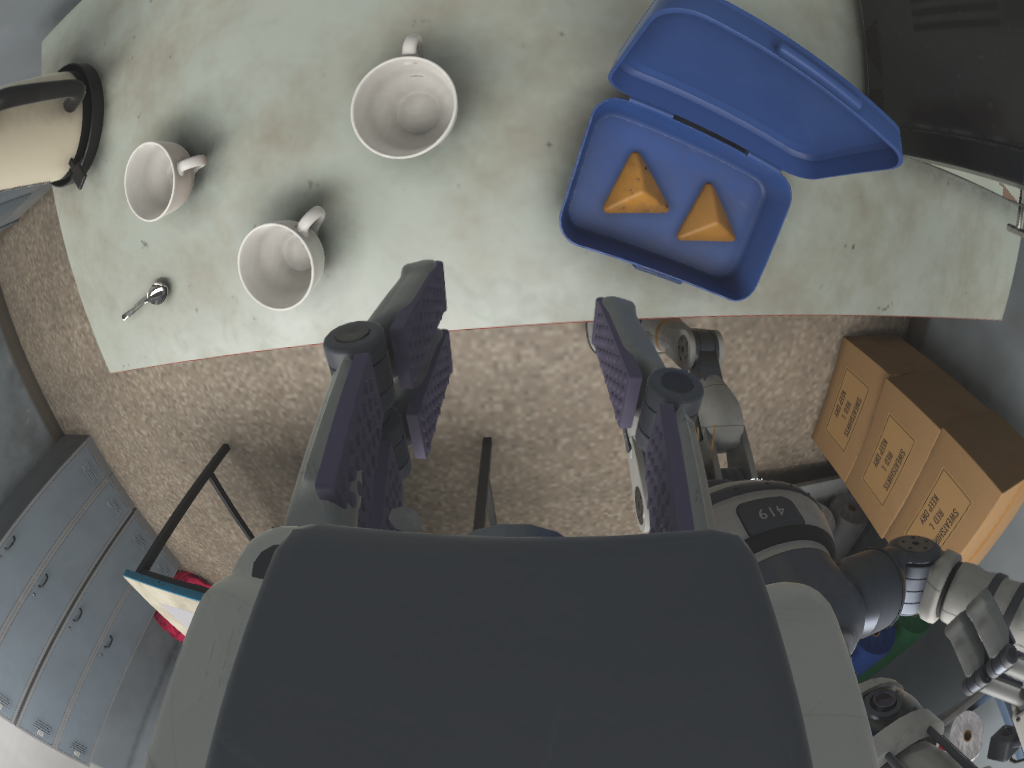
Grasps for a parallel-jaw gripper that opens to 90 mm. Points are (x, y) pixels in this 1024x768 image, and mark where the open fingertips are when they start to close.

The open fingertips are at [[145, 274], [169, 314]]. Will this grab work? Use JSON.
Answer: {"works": true}

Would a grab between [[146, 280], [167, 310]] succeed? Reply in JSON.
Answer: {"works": true}

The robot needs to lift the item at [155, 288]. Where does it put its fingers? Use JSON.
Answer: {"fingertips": [[148, 281], [168, 308]]}

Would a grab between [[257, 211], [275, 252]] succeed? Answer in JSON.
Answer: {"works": true}

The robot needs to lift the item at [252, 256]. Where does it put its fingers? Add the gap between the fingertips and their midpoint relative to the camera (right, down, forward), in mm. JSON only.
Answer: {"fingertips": [[302, 211], [320, 297]], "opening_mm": 90, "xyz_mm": [-195, -125, 363]}

